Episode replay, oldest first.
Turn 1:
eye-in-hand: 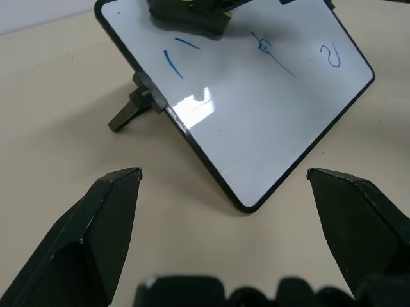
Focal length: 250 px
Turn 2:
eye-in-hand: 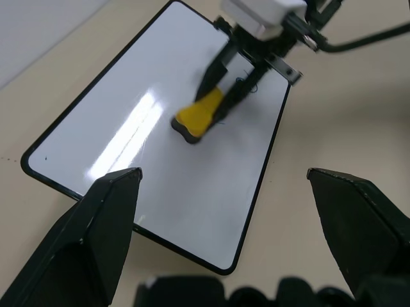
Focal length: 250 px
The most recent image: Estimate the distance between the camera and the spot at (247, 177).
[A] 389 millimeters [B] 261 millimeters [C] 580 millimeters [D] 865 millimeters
B
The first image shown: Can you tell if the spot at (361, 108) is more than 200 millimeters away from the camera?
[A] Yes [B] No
A
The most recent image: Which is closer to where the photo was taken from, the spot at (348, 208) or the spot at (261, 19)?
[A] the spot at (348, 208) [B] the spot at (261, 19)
A
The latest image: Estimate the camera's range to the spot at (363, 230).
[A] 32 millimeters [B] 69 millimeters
B
